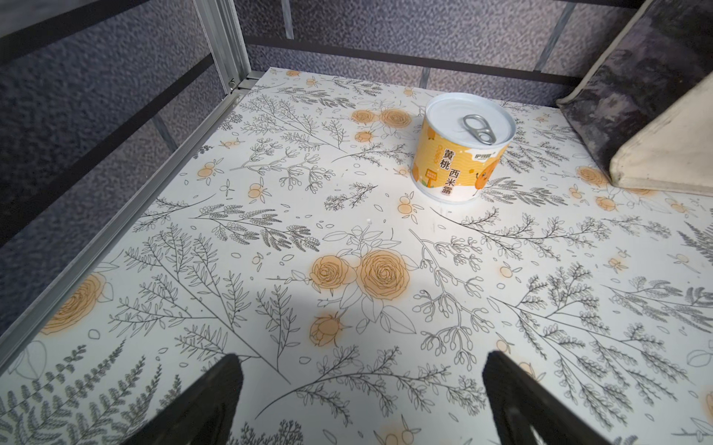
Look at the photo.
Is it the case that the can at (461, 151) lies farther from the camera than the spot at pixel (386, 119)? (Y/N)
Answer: N
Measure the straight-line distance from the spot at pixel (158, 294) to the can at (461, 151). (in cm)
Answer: ~24.2 centimeters
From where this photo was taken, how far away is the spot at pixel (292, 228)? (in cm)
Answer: ~21.1 centimeters
